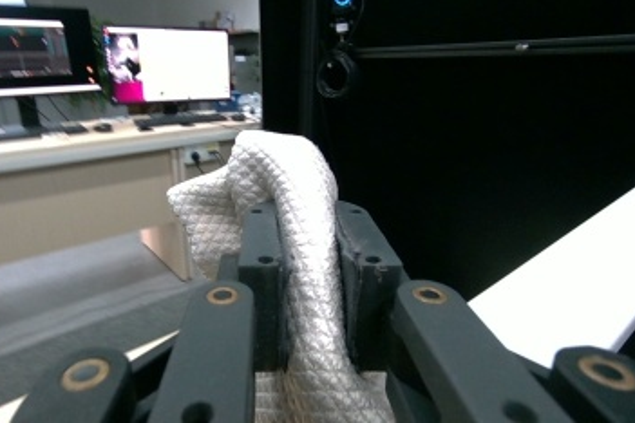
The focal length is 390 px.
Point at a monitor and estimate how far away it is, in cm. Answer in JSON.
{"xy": [167, 64], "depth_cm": 191.5}
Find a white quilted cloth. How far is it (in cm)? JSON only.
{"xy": [301, 187], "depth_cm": 10.6}
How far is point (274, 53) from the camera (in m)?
1.501
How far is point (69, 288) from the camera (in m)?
1.905
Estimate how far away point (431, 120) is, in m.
1.285
